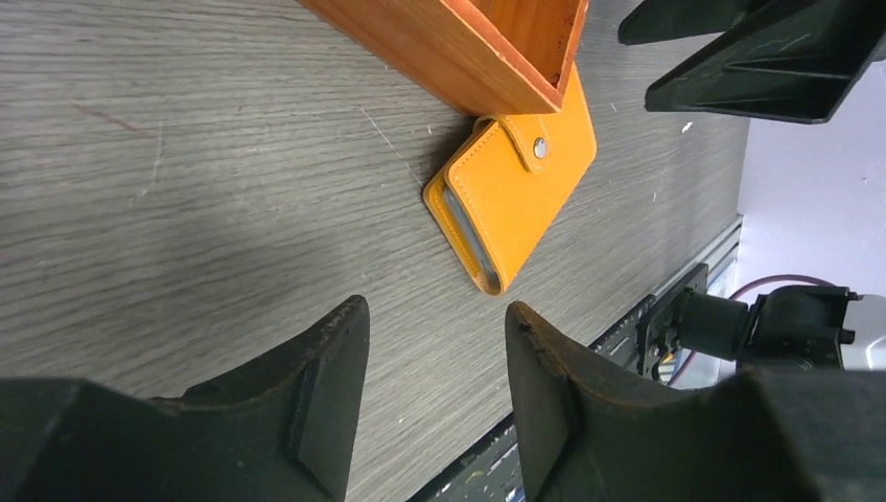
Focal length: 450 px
Operator: Does the wallet lie closer than 3 cm to the tips of the claw? Format: JSON
Robot: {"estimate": false}
